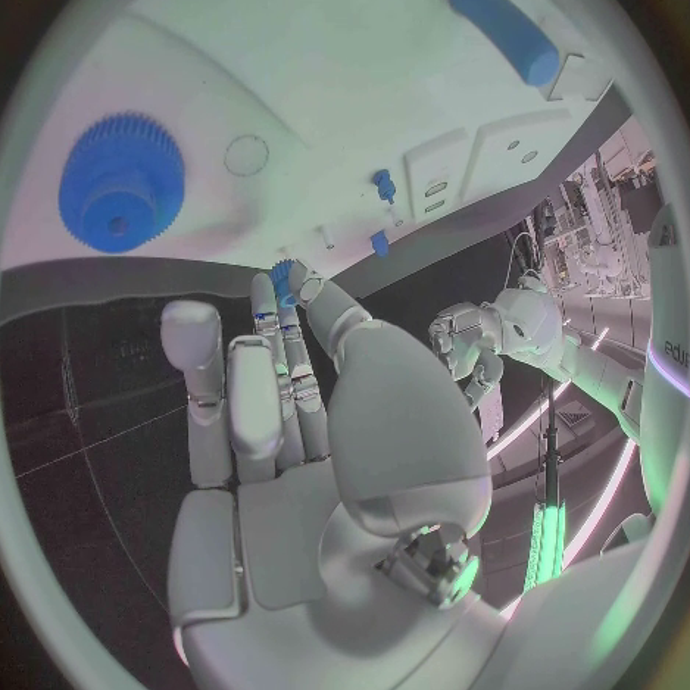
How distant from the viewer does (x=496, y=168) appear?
137mm

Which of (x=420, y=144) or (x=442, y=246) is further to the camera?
(x=442, y=246)

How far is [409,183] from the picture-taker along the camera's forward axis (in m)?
0.14

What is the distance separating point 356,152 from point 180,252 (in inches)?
5.27

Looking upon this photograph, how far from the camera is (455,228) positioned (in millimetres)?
325

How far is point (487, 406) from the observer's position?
1037 millimetres

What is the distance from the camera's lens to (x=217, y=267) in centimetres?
15.5

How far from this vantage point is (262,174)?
0.294 feet

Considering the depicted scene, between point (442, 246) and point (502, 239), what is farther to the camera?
point (502, 239)

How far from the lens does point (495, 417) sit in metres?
1.04

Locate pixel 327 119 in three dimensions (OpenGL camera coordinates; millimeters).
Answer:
(-8, 86, -71)

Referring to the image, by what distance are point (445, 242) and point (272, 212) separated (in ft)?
1.32

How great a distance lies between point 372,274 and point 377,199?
28.8cm

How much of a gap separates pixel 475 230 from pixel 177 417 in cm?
92.8

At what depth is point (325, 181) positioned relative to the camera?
0.391 ft

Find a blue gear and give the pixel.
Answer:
(121, 180)

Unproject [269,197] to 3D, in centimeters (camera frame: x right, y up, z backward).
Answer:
(-4.9, 7.7, -11.1)

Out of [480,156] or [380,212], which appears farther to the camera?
[380,212]
